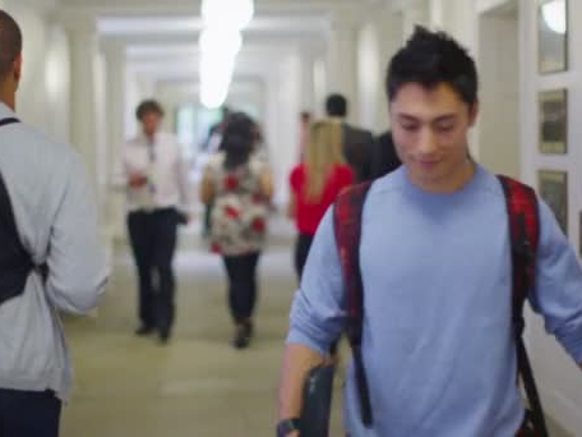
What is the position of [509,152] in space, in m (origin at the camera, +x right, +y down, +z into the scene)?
(1.32, -0.40, 7.31)

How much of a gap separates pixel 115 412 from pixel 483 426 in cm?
423

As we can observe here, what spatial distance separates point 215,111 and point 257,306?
103 feet

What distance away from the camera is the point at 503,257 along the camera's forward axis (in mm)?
2095

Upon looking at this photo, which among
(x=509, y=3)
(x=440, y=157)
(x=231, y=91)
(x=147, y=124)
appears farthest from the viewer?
(x=231, y=91)

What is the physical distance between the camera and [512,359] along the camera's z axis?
216 centimetres

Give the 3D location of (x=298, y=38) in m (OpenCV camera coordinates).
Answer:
(0.10, -2.68, 18.05)

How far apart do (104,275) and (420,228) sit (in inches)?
35.8

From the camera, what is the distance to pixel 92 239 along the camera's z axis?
8.74 ft

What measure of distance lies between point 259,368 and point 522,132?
84.8 inches

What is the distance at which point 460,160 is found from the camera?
2.12 meters

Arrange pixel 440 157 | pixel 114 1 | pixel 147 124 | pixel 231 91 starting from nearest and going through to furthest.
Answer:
1. pixel 440 157
2. pixel 147 124
3. pixel 114 1
4. pixel 231 91

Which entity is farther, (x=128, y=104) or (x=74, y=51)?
(x=128, y=104)

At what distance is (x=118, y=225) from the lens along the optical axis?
17505 mm

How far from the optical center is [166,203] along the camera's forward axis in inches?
313

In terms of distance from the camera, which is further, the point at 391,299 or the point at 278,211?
the point at 278,211

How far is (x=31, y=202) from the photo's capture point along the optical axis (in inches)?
103

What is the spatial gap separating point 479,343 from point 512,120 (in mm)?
5369

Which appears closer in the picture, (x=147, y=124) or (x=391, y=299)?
(x=391, y=299)

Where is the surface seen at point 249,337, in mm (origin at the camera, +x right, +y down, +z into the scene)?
(-276, 795, 8051)

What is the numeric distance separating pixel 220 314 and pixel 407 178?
24.6ft

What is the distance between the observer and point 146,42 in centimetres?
1709

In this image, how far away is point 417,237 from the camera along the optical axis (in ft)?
6.88
